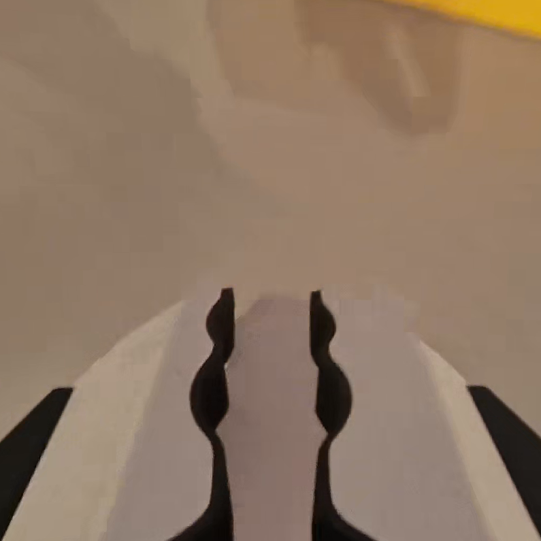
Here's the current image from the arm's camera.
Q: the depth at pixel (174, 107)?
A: Roughly 0.299 m.
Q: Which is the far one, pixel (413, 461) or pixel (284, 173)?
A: Pixel (284, 173).
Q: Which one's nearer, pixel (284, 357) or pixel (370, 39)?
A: Pixel (284, 357).
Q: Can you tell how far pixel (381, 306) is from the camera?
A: Roughly 0.285 m.
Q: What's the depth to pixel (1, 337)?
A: Roughly 0.256 m.
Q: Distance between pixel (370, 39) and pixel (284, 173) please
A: Roughly 0.098 m.
